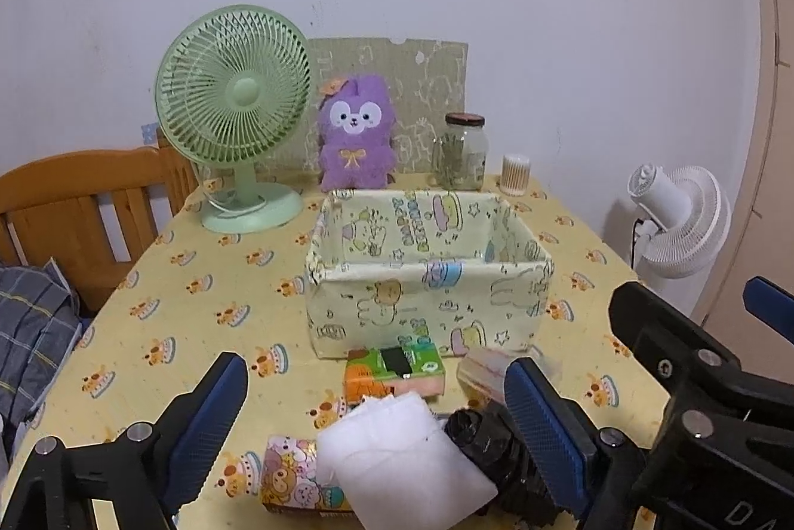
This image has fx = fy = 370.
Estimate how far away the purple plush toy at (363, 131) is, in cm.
65.9
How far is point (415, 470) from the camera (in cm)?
17.7
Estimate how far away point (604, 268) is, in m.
0.439
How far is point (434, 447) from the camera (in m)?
0.189
